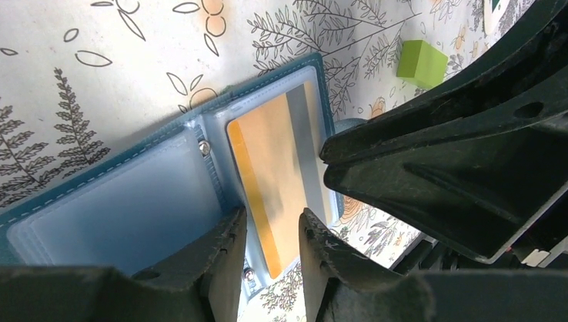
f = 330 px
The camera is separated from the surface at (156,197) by 114 mm.
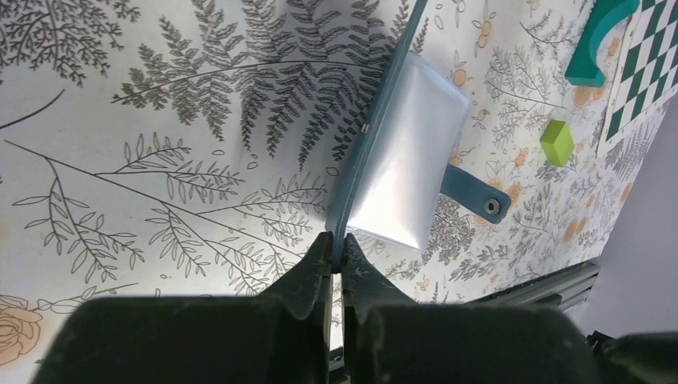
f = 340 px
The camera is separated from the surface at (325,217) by 194 mm.
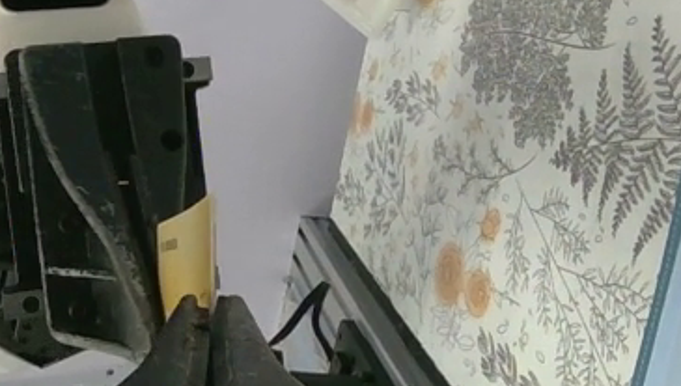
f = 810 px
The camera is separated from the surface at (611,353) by 354 mm.
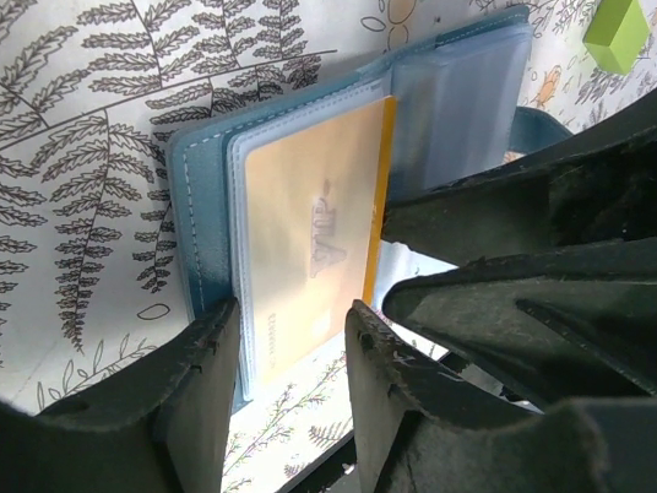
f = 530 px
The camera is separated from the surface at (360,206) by 161 mm.
